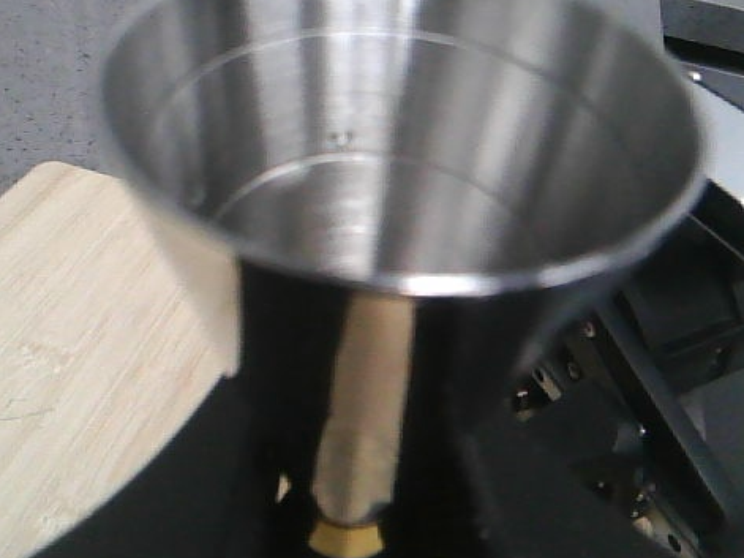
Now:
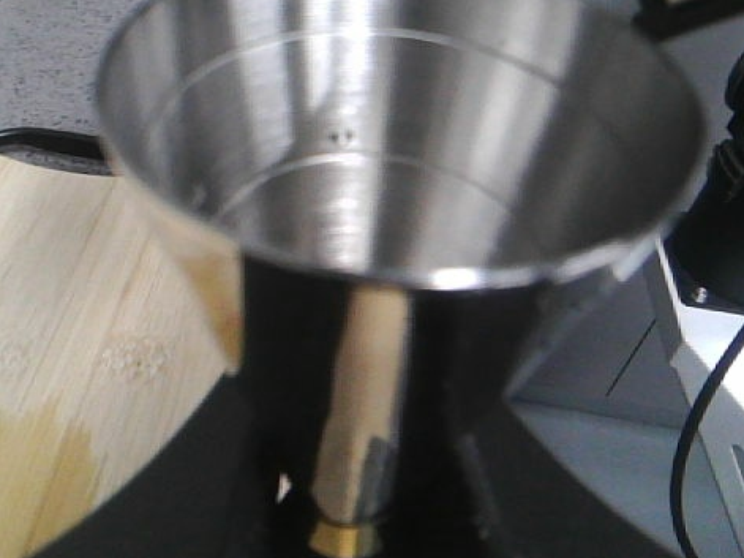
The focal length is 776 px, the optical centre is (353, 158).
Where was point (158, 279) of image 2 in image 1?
hidden
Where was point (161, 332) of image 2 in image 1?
hidden
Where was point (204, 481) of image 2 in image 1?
on the gripper
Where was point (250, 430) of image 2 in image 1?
on the gripper
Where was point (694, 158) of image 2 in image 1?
on the gripper
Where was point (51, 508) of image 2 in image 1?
hidden
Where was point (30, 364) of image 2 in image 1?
hidden
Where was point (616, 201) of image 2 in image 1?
on the gripper
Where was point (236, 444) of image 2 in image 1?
on the gripper
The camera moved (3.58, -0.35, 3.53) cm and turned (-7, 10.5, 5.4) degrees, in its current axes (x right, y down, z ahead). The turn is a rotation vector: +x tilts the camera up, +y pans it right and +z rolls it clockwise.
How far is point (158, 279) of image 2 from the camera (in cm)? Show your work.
Match in image 1: hidden, so can't triangulate
Estimated depth ~ 27.0 cm
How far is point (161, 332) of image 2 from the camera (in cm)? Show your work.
Match in image 1: hidden, so can't triangulate
Estimated depth ~ 25.3 cm
